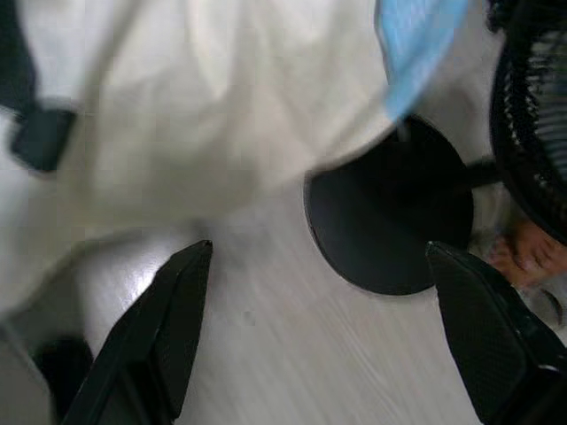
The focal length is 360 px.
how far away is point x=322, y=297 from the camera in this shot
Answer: 60.8 centimetres
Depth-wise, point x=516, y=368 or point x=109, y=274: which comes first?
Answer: Point x=516, y=368
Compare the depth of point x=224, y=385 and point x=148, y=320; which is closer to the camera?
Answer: Point x=148, y=320
